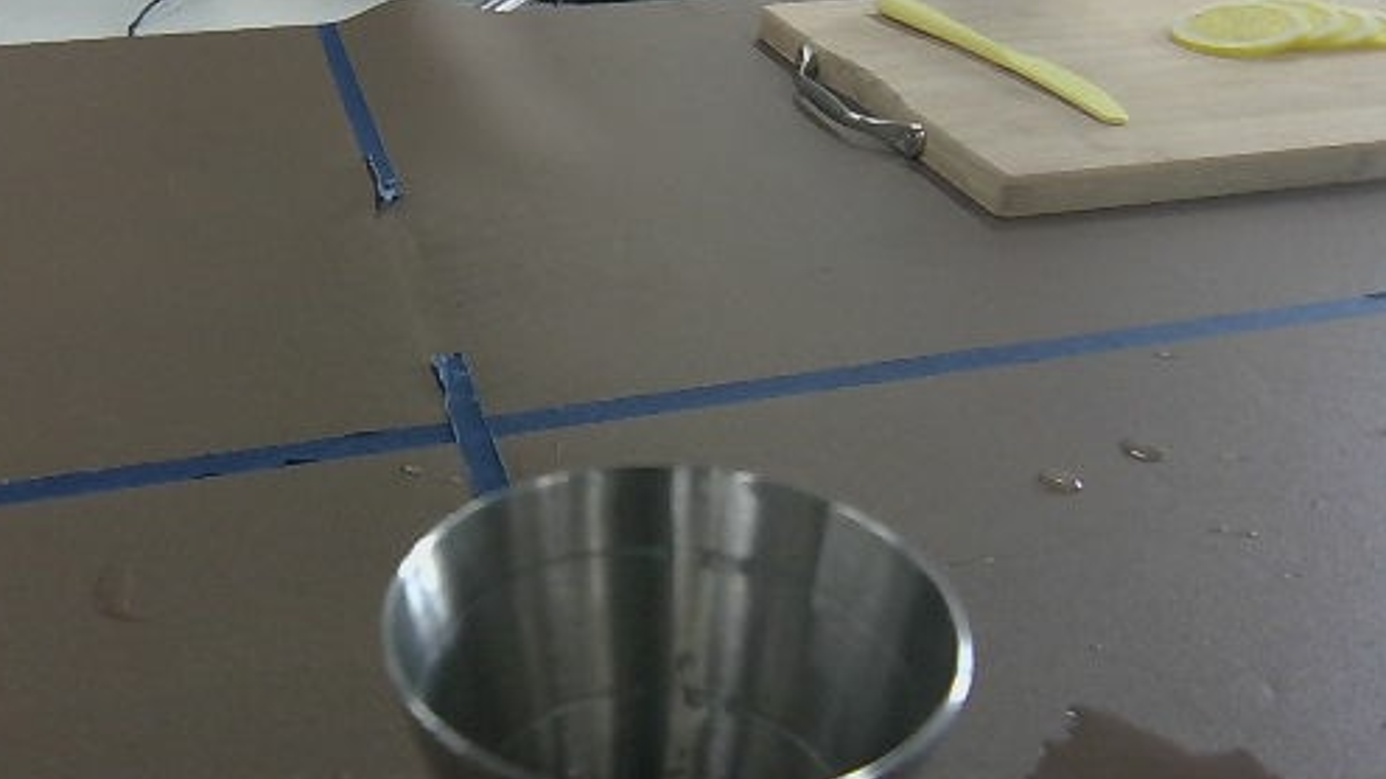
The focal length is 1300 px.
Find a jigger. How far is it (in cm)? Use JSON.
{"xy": [679, 679], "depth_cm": 21.3}
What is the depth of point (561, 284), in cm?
43.1
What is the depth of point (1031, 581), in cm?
30.1
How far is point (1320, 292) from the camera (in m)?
0.425
